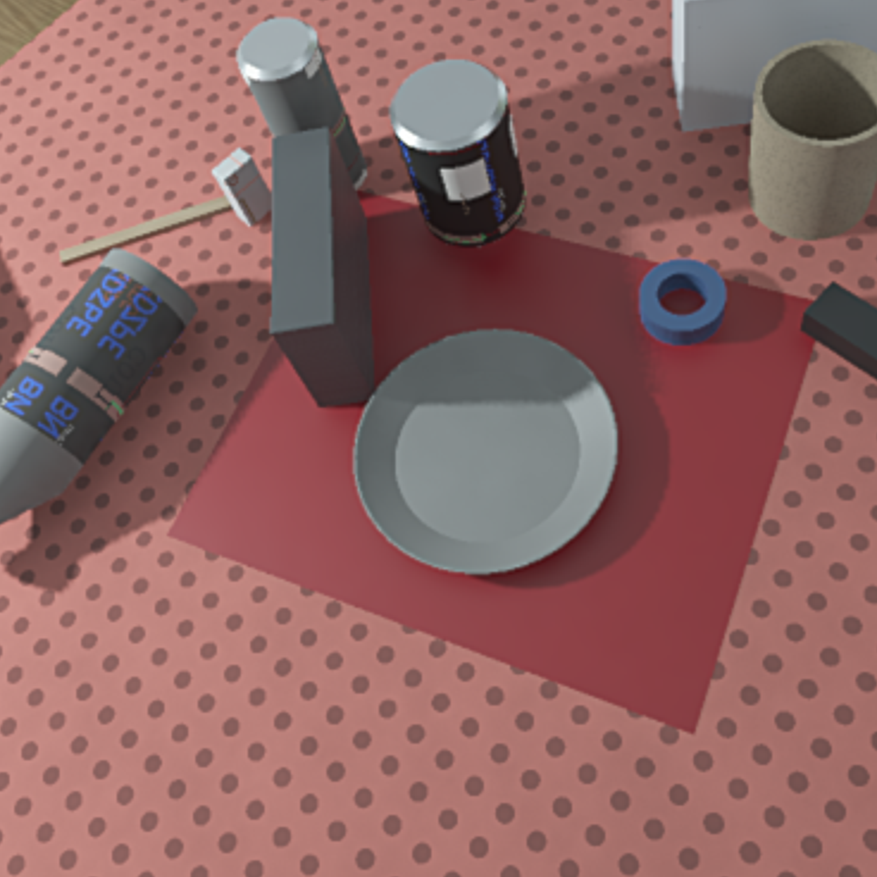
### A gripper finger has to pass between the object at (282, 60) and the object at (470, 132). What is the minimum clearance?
5.0 centimeters

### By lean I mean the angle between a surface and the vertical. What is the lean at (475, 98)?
90°

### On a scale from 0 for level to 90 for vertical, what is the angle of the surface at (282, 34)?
0°

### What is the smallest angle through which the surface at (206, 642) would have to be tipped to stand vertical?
90°

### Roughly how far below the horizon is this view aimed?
63°

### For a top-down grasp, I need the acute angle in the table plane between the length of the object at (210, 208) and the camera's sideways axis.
15°

